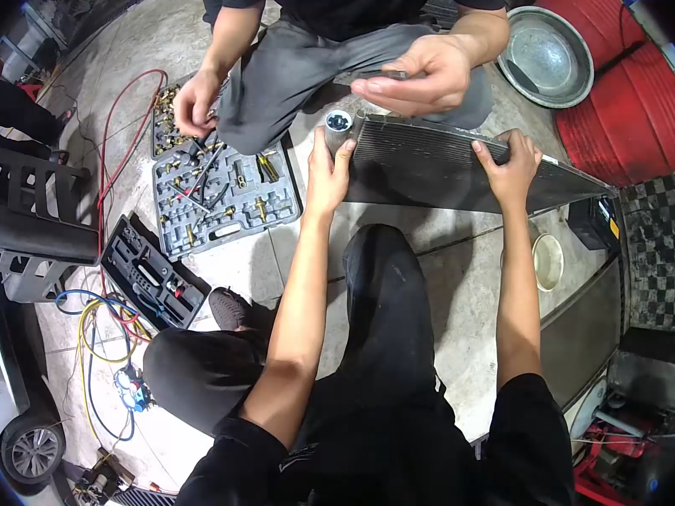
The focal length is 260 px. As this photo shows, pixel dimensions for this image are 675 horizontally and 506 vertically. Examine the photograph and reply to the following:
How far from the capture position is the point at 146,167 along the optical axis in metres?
0.714

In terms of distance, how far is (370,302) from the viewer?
465 millimetres

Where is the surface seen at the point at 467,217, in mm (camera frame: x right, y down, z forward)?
(429, -120, 778)

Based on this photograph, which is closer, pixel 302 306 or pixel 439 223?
pixel 302 306

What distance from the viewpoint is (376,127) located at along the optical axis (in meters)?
0.314

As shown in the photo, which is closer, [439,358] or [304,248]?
[304,248]

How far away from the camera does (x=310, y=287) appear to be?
365mm

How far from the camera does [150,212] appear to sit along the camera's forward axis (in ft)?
2.310

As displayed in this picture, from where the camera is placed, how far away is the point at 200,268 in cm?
70.9

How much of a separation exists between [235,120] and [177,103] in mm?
139

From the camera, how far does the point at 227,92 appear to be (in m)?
0.428

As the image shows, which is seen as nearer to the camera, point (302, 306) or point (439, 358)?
point (302, 306)

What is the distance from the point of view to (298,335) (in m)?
0.345

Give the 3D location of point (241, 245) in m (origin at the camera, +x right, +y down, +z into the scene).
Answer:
(-0.278, -0.022, 0.720)

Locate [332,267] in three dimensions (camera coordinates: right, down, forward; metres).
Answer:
(-0.015, 0.041, 0.739)

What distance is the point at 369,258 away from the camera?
505mm

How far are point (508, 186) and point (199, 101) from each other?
47.3 centimetres

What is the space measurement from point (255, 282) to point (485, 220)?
77.6cm

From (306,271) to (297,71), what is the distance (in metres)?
0.385

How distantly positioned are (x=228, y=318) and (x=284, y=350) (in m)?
0.383

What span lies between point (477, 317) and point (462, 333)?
76 mm
